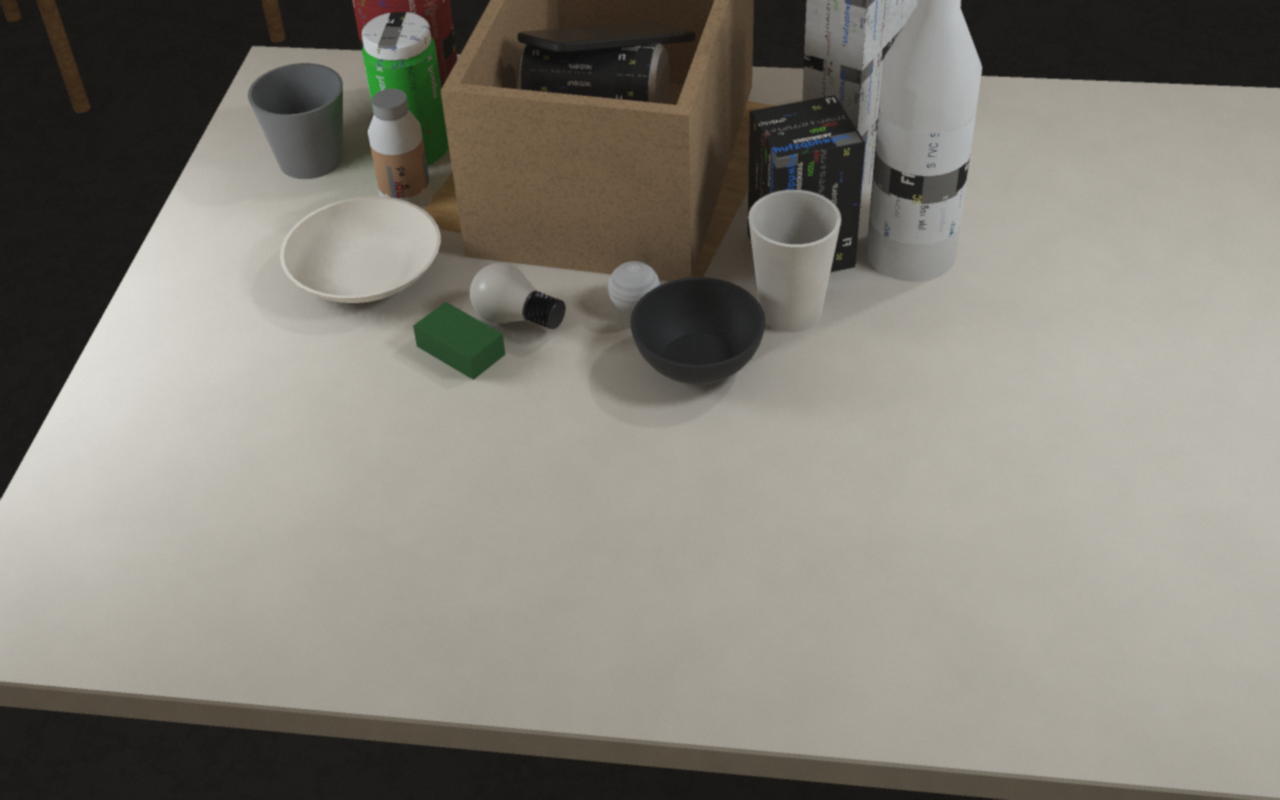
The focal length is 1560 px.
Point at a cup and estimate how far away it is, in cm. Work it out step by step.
Pixel: (791, 266)
Endpoints: (795, 190), (795, 331)
Span in the image = 331 − 190 = 141 px
Actual span ≈ 11.3 cm
Distance from the camera = focal length × actual span / span in the image = 1560 × 11.3 / 141 = 125.0 cm
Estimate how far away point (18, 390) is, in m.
2.267
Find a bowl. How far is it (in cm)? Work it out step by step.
Pixel: (697, 329)
Endpoints: (631, 331), (763, 331)
Span in the image = 763 − 631 = 132 px
Actual span ≈ 10.4 cm
Distance from the camera = focal length × actual span / span in the image = 1560 × 10.4 / 132 = 122.9 cm
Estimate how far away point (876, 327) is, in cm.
127.5
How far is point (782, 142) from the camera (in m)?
1.240
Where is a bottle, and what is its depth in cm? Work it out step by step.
Pixel: (398, 149)
Endpoints: (387, 89), (406, 200)
Span in the image = √((406 − 387)² + (200 − 89)²) = 113 px
Actual span ≈ 10.0 cm
Distance from the camera = focal length × actual span / span in the image = 1560 × 10.0 / 113 = 138.1 cm
